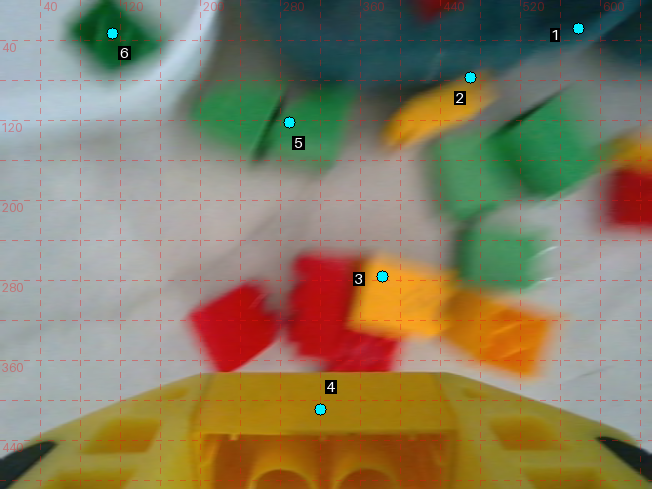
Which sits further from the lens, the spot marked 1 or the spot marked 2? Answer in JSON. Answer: {"answer": "spot marked 2"}
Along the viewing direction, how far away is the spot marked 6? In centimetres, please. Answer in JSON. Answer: {"answer_cm": 17.1}
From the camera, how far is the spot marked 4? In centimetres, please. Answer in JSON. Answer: {"answer_cm": 7.2}
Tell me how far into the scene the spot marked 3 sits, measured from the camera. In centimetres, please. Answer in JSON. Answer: {"answer_cm": 17.7}
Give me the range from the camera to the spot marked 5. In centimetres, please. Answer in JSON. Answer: {"answer_cm": 17.1}
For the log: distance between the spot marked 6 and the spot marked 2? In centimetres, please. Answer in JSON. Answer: {"answer_cm": 15.8}
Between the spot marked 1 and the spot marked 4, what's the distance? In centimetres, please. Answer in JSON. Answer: {"answer_cm": 17.0}
